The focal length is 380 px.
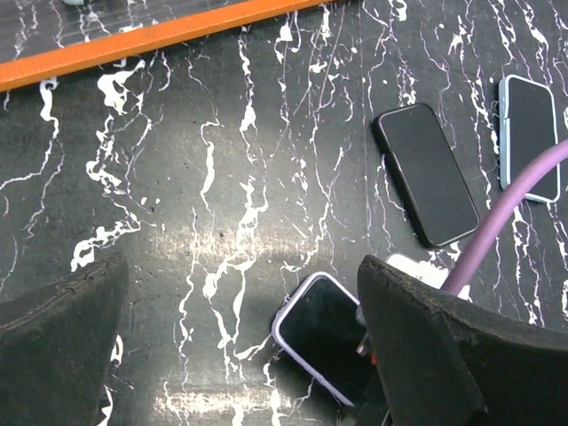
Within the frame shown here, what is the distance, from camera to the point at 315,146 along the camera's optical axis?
387 mm

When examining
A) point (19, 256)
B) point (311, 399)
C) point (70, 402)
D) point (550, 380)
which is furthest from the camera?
point (311, 399)

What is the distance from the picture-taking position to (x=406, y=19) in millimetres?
467

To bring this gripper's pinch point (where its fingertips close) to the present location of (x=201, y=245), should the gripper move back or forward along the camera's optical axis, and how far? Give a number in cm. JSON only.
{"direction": "forward", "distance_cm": 17.9}

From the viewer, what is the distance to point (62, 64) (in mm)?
295

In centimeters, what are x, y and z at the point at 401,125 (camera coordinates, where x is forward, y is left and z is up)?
(41.5, -12.2, 9.1)

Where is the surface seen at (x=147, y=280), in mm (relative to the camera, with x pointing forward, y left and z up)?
(305, 112, -56)

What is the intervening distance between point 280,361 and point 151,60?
0.971ft

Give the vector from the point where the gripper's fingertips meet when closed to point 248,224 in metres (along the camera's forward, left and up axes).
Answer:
(0.197, 0.016, 0.009)

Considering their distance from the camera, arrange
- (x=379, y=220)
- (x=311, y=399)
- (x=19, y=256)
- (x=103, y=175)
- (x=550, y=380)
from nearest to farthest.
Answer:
1. (x=550, y=380)
2. (x=19, y=256)
3. (x=103, y=175)
4. (x=311, y=399)
5. (x=379, y=220)

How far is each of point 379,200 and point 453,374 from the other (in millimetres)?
324

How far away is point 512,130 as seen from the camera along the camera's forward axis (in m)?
0.47

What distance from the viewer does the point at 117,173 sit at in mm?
315

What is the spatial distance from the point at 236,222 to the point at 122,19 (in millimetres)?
215

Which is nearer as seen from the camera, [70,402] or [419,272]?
[70,402]

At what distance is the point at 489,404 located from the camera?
72 mm

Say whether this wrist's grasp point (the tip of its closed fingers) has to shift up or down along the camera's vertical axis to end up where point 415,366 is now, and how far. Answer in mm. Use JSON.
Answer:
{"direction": "down", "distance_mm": 20}

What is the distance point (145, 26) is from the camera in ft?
1.14

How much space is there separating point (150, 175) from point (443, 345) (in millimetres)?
287

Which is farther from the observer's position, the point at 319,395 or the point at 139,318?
the point at 319,395

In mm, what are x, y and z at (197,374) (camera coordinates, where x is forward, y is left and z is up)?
(304, 70, -131)

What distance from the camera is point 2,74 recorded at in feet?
0.91

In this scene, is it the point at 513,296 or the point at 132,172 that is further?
the point at 513,296

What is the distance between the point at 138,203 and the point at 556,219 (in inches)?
18.63

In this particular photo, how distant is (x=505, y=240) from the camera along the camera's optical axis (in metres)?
0.45

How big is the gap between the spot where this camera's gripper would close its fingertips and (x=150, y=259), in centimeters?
18.8

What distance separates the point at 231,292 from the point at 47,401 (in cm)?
24.5
